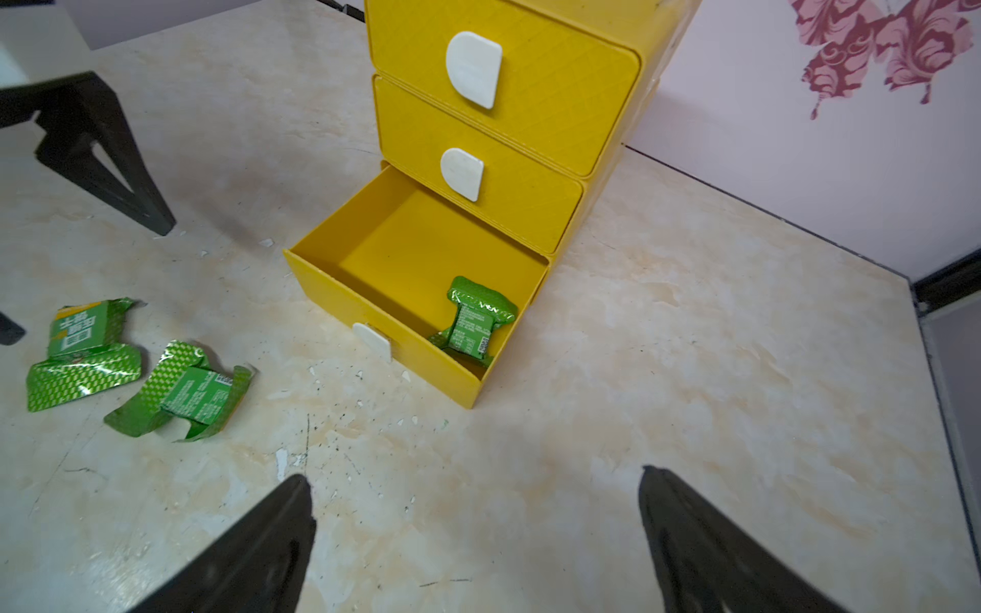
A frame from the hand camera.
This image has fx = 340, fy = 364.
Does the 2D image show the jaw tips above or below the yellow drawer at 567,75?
below
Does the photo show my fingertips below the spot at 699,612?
no
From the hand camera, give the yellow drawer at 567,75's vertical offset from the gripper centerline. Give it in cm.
10.4 up
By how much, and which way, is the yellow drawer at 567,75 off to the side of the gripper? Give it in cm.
4.8 to the right
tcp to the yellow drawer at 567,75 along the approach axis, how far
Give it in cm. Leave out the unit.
16.0
